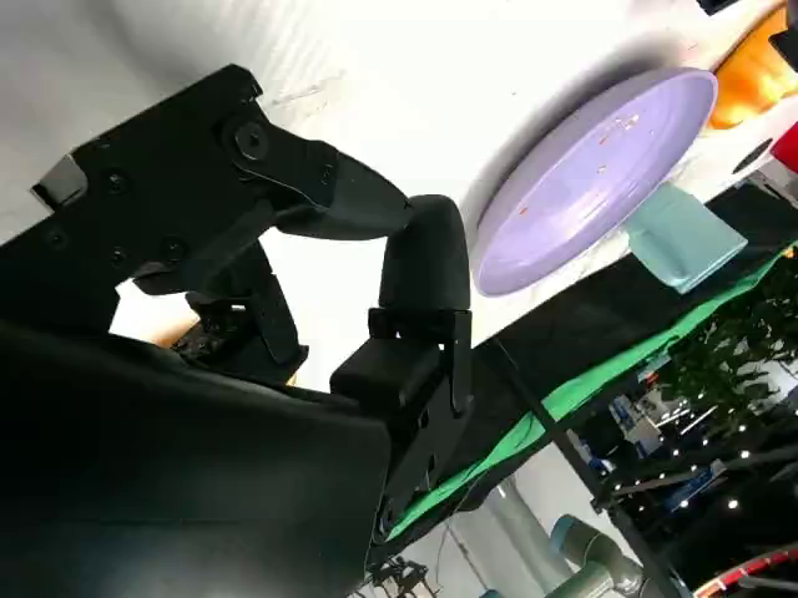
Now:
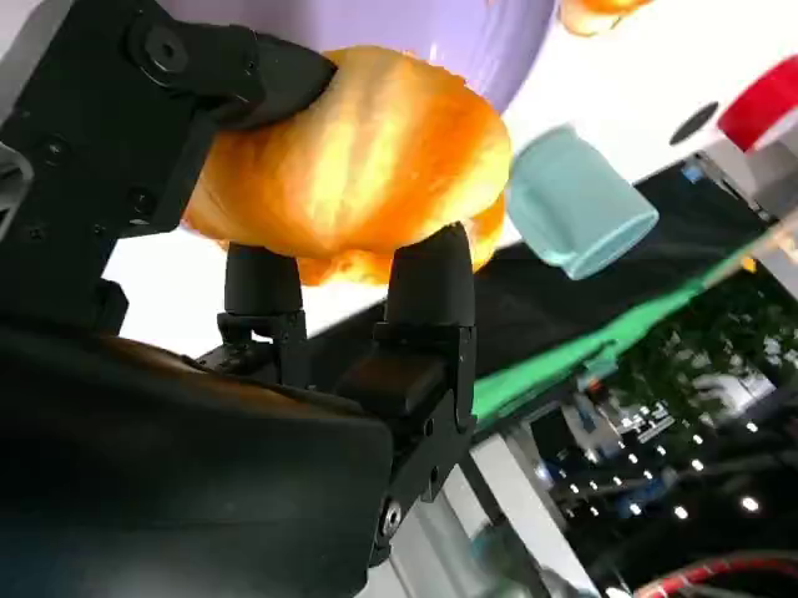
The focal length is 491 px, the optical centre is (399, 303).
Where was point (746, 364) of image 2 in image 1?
[787, 347]
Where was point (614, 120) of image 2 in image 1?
[698, 168]
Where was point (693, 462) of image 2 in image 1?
[741, 452]
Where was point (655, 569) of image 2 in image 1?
[715, 566]
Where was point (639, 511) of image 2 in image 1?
[686, 505]
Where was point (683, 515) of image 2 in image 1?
[734, 506]
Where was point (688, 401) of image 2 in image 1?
[733, 390]
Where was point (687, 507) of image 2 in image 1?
[738, 498]
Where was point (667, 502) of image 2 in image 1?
[717, 495]
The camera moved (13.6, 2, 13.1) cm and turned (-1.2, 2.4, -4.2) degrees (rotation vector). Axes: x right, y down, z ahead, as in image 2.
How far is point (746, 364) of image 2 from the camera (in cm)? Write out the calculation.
In image 1: (787, 347)
Lens distortion: small
With the camera's turn undone = (787, 347) rotated by (1.2, -2.4, 4.2) degrees = (750, 362)
Shift in x = 750 - 746 = 4 px, too small to triangulate
Depth ≈ 314.1 cm
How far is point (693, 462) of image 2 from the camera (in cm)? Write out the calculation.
In image 1: (741, 452)
Lens distortion: small
With the camera's turn undone = (741, 452) rotated by (1.2, -2.4, 4.2) degrees = (698, 460)
Shift in x = 698 - 693 = 5 px, too small to triangulate
Depth ≈ 401.9 cm
